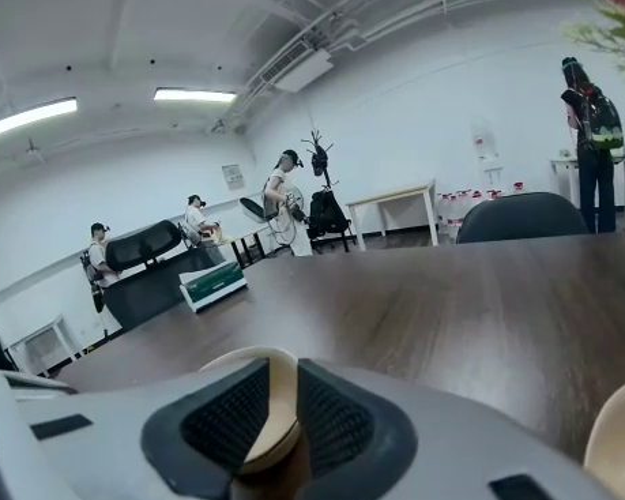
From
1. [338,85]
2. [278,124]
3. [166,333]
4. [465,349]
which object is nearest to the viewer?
[465,349]

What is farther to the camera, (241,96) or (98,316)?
(241,96)

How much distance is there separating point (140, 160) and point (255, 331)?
12.597ft

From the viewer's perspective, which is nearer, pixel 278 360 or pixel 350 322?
pixel 278 360

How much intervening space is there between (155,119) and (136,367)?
12.559ft

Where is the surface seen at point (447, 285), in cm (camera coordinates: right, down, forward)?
(19.6, 4.9, 27.4)

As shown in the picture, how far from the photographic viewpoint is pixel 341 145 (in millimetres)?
3157

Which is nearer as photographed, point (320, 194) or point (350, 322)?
point (350, 322)

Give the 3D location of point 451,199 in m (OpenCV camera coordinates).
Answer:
(1.661, -0.600, 2.234)

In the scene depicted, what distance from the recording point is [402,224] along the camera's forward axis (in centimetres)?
304.3

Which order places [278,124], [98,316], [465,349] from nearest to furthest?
[465,349], [98,316], [278,124]

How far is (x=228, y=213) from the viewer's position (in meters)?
3.808

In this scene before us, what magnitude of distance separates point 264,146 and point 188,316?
4.364m

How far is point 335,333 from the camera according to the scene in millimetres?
255

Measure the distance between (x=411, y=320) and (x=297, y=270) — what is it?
354 mm

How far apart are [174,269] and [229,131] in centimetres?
417.7

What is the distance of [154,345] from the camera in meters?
0.331

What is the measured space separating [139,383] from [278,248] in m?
4.374

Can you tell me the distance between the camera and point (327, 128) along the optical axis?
3176 millimetres

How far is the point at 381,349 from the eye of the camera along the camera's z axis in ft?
0.671

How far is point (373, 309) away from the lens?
27.8 centimetres

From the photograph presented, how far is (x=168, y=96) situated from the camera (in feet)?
5.848

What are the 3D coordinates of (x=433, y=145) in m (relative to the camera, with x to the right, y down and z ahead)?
(1.606, -1.363, 2.393)
